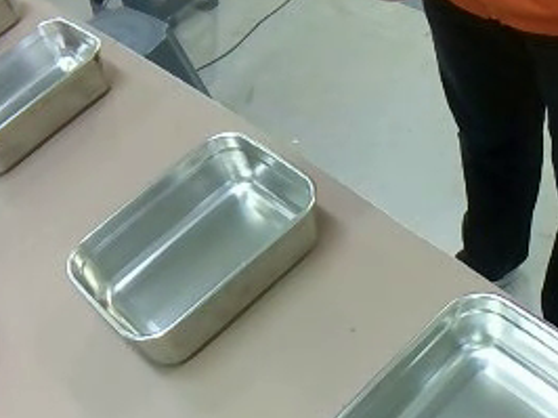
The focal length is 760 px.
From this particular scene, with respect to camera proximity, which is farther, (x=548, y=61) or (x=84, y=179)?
(x=548, y=61)

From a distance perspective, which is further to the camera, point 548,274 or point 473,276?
point 548,274

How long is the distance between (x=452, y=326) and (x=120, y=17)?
57.80 inches

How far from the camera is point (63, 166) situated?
0.743 m

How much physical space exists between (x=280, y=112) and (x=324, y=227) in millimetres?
1479

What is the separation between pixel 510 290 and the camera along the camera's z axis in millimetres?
1531

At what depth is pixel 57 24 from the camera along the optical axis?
82.7 centimetres

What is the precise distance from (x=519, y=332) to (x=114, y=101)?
1.638 feet

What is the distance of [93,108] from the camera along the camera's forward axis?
31.26 inches

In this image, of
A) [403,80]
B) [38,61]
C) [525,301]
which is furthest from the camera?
[403,80]

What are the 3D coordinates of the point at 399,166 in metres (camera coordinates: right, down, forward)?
(0.293, -0.106, 1.838)

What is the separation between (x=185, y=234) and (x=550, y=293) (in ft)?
2.993

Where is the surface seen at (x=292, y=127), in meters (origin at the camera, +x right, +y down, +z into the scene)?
(0.035, -0.219, 2.016)

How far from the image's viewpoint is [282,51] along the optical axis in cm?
223.5

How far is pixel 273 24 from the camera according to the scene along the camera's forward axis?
7.660ft

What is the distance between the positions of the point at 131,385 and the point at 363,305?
18.8cm

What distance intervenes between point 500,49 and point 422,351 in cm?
67.3

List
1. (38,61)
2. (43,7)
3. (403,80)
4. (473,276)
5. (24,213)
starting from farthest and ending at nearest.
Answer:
(403,80)
(43,7)
(38,61)
(24,213)
(473,276)

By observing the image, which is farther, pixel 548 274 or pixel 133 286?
pixel 548 274

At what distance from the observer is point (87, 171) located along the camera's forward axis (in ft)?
2.394

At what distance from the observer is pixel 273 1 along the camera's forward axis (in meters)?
2.420

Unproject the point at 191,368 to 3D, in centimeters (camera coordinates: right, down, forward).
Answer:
(-6.6, 11.8, 55.6)

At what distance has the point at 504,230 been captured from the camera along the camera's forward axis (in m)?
1.410
